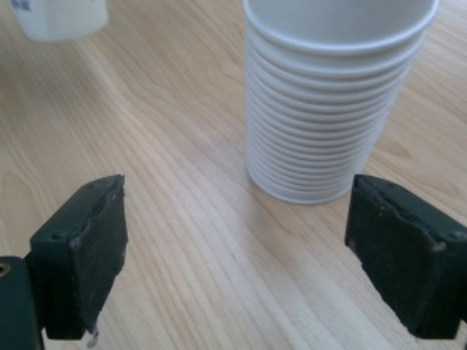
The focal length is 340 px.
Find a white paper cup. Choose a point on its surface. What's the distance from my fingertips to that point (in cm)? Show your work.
Where the fingertips would meet: at (235, 204), depth ≈ 11.2 cm
White paper cup: at (59, 16), depth ≈ 19.3 cm
Ahead = object depth − fingertip depth = 19.3 − 11.2 = 8.1 cm
Right of the fingertips ≈ -9.5 cm
Down from the fingertips ≈ -10.2 cm
Total distance = √(ahead² + right² + down²) = √(8.1² + (-9.5)² + (-10.2)²) = 16.1 cm
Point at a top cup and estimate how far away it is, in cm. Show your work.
Location: (326, 22)
Edge pixels: (252, 23), (428, 23)
Apparent span = 428 − 252 = 176 px
Real span ≈ 6.2 cm
Distance from the camera = focal length × real span / apparent span = 340 × 6.2 / 176 = 12.0 cm
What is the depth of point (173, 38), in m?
0.307
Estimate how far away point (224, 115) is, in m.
0.246
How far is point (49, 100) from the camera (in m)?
0.275
